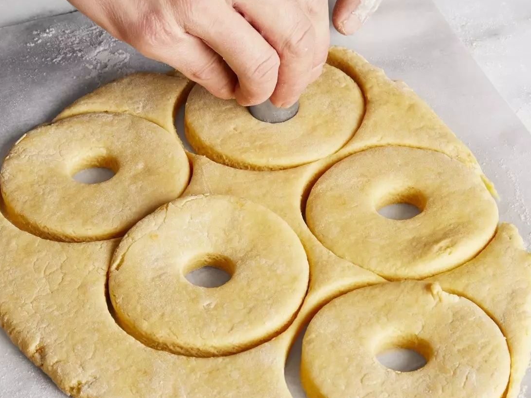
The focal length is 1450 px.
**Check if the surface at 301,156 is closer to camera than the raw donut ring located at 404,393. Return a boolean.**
false

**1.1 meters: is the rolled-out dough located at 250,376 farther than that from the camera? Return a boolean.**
false

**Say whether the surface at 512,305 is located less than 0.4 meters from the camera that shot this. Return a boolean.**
false

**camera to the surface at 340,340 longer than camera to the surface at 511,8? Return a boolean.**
false

